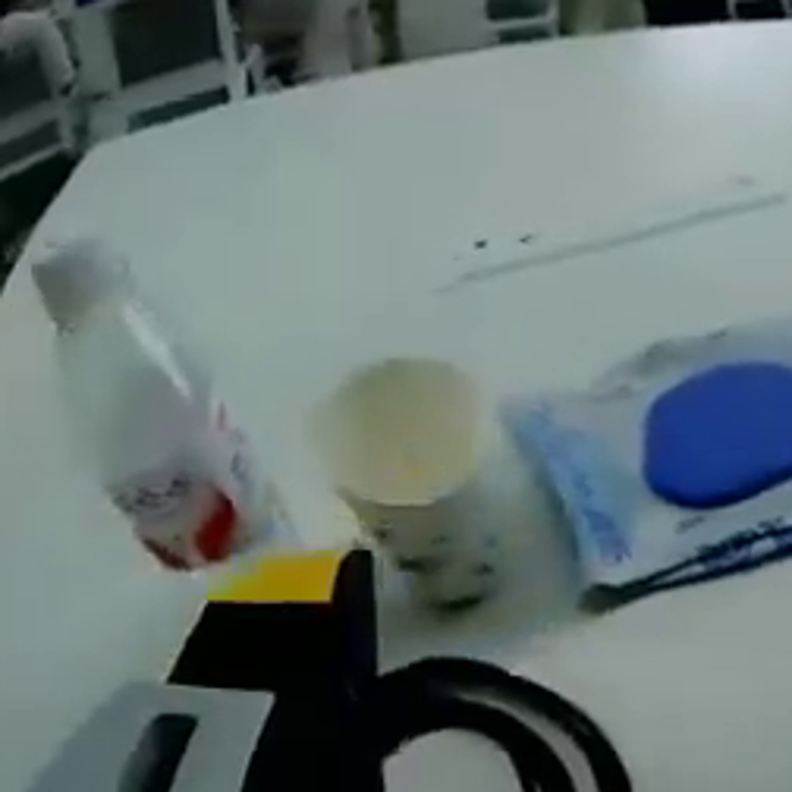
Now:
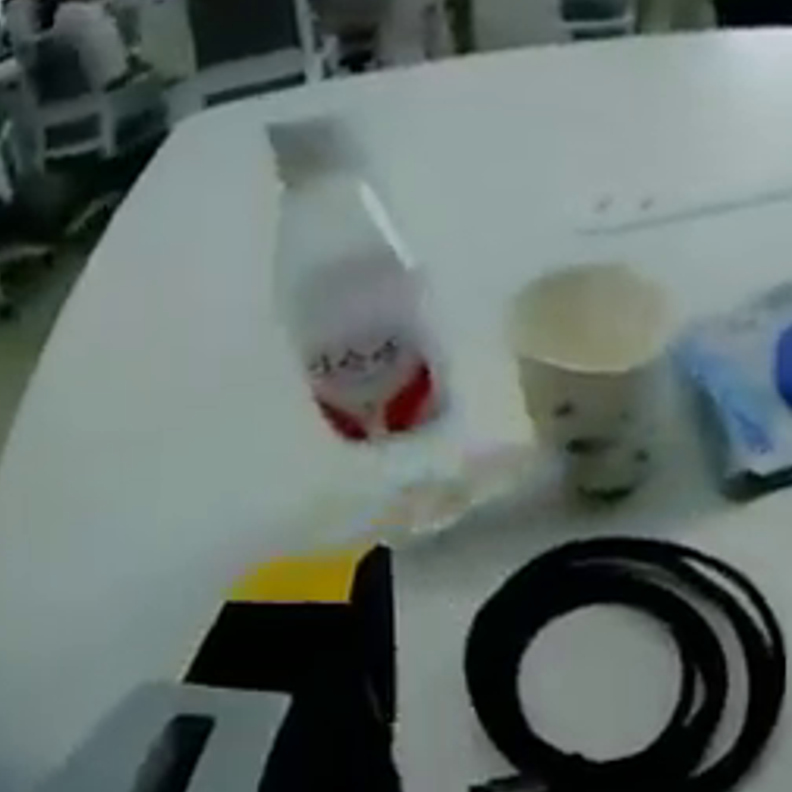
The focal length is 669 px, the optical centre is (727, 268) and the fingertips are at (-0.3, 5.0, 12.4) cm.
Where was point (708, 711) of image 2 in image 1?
out of view
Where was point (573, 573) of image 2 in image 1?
[416, 699]
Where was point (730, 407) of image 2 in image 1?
[583, 505]
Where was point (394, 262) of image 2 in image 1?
[174, 393]
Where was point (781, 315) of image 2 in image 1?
[655, 380]
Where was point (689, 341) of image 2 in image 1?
[542, 419]
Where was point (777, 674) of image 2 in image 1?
out of view
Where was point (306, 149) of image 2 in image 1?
[69, 282]
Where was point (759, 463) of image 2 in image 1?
[612, 574]
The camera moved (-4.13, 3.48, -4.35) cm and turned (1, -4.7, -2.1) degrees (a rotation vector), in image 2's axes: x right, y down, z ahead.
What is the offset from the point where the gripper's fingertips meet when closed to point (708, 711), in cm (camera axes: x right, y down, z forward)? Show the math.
Match in image 1: out of view, so can't triangulate
Depth ≈ 18.6 cm
Right of the camera ≈ -0.6 cm
Down from the camera ≈ 14.7 cm
From the fingertips = (right, down, depth) − fingertips = (-0.6, 14.7, 18.6) − (-0.3, 5.0, 12.4) = (-0.3, 9.7, 6.2) cm
Between the fingers? no
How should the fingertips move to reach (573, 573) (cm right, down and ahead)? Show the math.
Match in image 1: (416, 699)
Lens distortion: too large to triangulate
Depth ≈ 22.8 cm
Right of the camera ≈ -5.8 cm
Down from the camera ≈ 11.5 cm
From the fingertips = (right, down, depth) − fingertips = (-5.8, 11.5, 22.8) − (-0.3, 5.0, 12.4) = (-5.5, 6.5, 10.4) cm
Between the fingers? no
